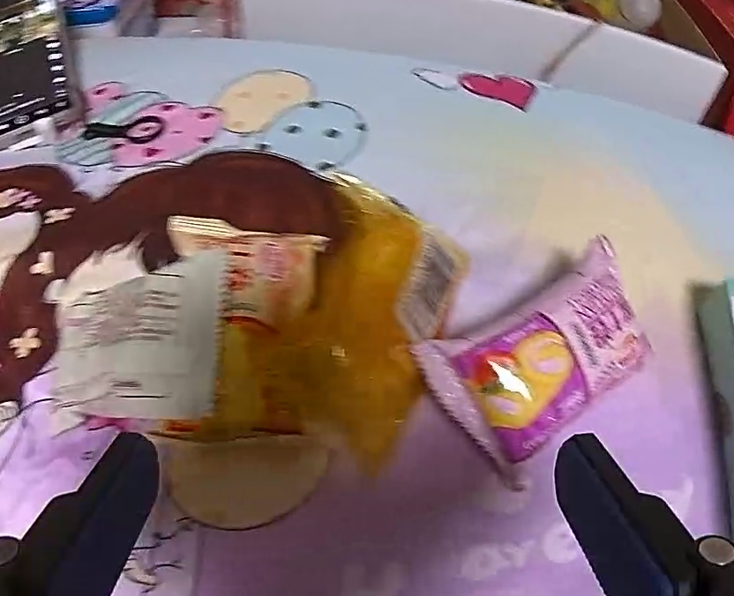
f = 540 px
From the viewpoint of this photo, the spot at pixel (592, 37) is 360 mm away.
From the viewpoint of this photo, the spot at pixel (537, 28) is 363 mm away.
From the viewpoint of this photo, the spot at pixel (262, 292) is 198 mm away.
